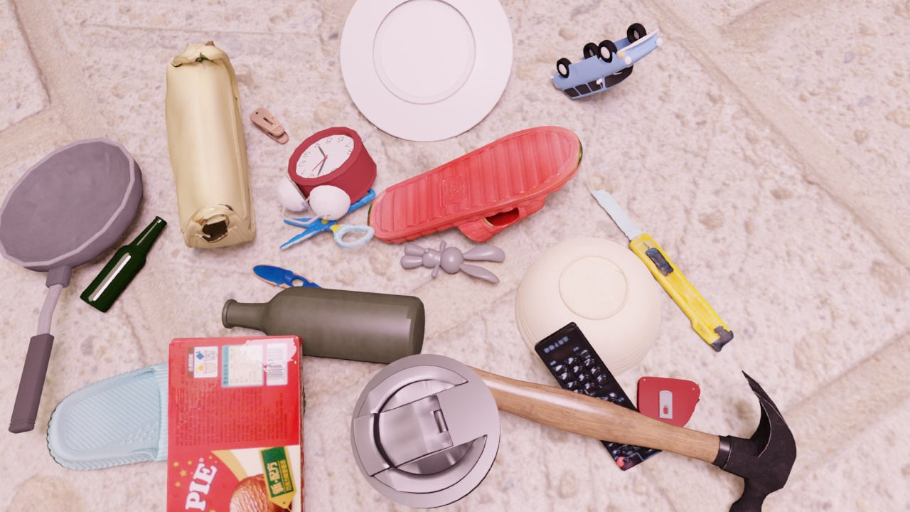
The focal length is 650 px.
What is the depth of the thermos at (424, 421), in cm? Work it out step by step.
Edge pixels: (424, 354), (424, 508)
True size across the line of sight ~ 12.9 cm
Size in pixels = 508 - 354 = 154 px
Distance from the camera = focal length * true size / size in pixels = 650 * 12.9 / 154 = 54.4 cm
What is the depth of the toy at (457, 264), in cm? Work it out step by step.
Edge pixels: (404, 250), (503, 260)
True size across the line of sight ~ 10.9 cm
Size in pixels = sqrt((503 - 404)**2 + (260 - 250)**2) = 100 px
Distance from the camera = focal length * true size / size in pixels = 650 * 10.9 / 100 = 70.8 cm
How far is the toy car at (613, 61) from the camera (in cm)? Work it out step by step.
Edge pixels: (556, 88), (658, 32)
True size across the line of sight ~ 13.0 cm
Size in pixels = sqrt((658 - 556)**2 + (88 - 32)**2) = 116 px
Distance from the camera = focal length * true size / size in pixels = 650 * 13.0 / 116 = 72.8 cm
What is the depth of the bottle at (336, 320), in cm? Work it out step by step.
Edge pixels: (222, 314), (424, 332)
True size across the line of sight ~ 21.1 cm
Size in pixels = sqrt((424 - 222)**2 + (332 - 314)**2) = 203 px
Distance from the camera = focal length * true size / size in pixels = 650 * 21.1 / 203 = 67.6 cm
